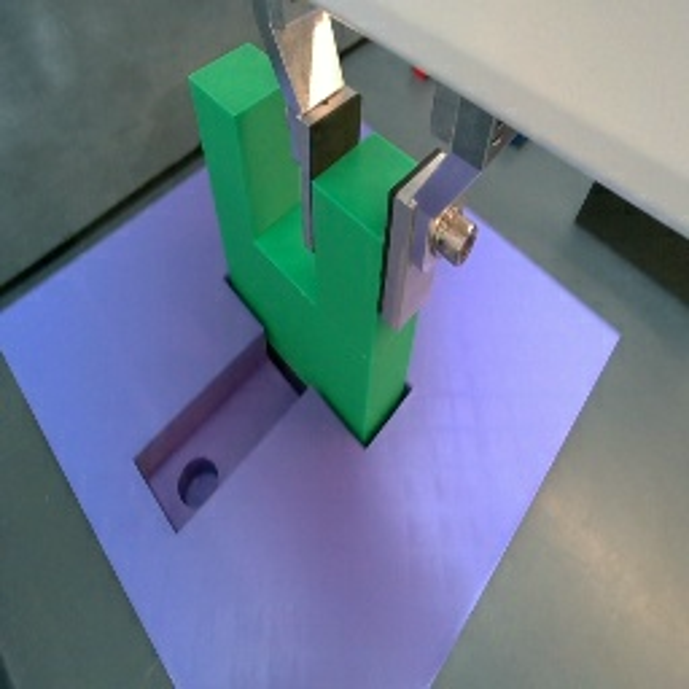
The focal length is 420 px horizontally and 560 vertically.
ok so the spot at pixel (52, 639) and the spot at pixel (302, 561), which one is further away from the camera in this shot
Answer: The spot at pixel (52, 639) sits farther back.
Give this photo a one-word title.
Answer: Insertion
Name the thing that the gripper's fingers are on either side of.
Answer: A prong of the green block
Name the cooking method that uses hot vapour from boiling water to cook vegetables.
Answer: Steaming
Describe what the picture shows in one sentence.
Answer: A metal gripper holds one prong of a green U-shaped block standing in a slot in a flat purple board on a grey surface.
